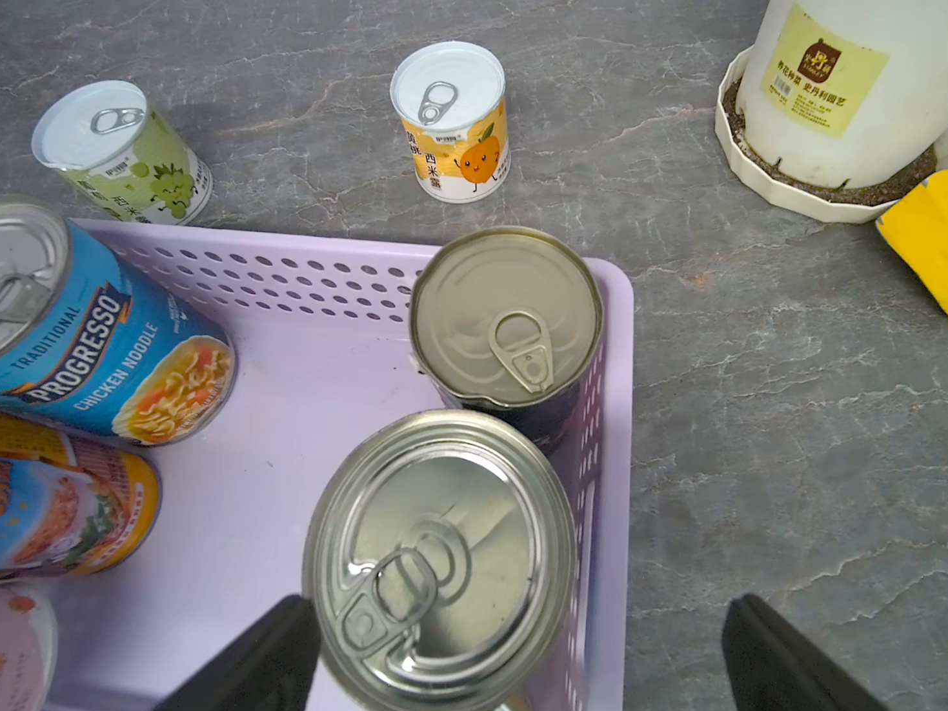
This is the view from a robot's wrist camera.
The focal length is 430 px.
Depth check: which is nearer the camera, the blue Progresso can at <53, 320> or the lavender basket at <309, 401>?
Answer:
The blue Progresso can
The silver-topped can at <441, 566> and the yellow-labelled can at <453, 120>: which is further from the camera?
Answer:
The yellow-labelled can
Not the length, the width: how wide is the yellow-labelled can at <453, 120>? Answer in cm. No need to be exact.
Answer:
6 cm
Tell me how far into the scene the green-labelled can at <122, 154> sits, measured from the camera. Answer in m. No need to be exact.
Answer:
0.28 m
